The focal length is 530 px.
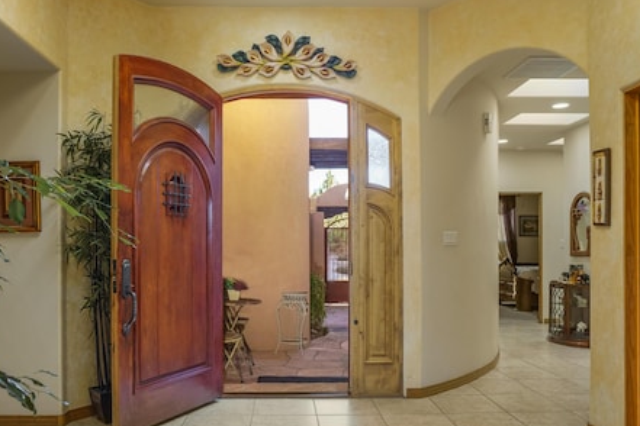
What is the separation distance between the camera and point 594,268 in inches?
136

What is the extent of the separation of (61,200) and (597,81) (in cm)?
337

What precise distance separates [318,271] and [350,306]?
418 cm

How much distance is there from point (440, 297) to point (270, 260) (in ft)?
8.46

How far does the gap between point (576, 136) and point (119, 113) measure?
6.62 m

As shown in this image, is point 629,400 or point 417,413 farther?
point 417,413

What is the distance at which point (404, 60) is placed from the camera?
14.4ft

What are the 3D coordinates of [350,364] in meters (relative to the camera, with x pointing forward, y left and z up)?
(4.26, -0.25, -1.25)

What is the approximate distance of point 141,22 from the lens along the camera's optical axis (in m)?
4.10

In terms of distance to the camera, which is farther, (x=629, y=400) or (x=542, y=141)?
(x=542, y=141)

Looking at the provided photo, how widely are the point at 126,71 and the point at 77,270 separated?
1.43 metres

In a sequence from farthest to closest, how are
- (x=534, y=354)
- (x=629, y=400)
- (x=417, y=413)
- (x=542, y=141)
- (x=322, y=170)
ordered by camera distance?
1. (x=322, y=170)
2. (x=542, y=141)
3. (x=534, y=354)
4. (x=417, y=413)
5. (x=629, y=400)

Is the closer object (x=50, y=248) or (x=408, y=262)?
(x=50, y=248)

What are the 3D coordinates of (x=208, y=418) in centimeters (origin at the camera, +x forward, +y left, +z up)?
(363, 80, -147)

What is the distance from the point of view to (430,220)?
4.38 metres

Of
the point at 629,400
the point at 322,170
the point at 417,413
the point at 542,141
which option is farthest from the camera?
the point at 322,170

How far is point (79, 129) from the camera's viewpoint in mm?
3726

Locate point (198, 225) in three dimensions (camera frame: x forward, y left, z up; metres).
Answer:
(3.91, 0.92, -0.10)

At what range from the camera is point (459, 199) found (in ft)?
15.5

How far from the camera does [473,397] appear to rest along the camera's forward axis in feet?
14.0

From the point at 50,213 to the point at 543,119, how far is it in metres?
6.37

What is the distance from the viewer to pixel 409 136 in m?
4.36

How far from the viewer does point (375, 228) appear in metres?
4.34
